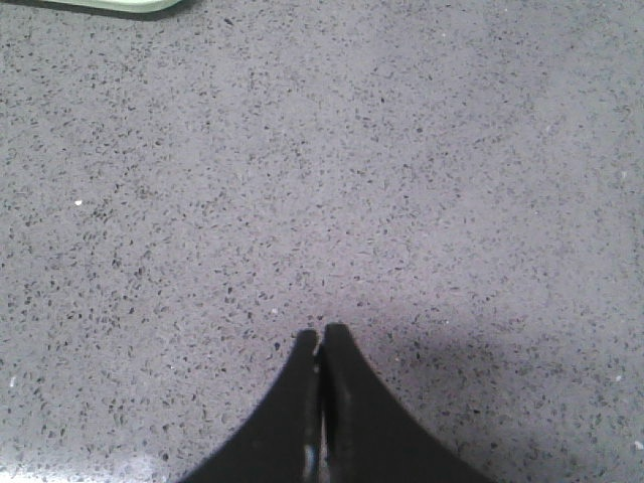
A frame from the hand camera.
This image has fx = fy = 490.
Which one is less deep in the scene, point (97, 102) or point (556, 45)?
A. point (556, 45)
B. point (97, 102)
B. point (97, 102)

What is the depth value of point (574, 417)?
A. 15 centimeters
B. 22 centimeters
B. 22 centimeters

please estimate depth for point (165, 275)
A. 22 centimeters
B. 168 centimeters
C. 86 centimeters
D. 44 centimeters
A. 22 centimeters

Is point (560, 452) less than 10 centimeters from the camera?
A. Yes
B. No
B. No

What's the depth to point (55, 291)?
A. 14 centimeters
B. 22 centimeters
B. 22 centimeters

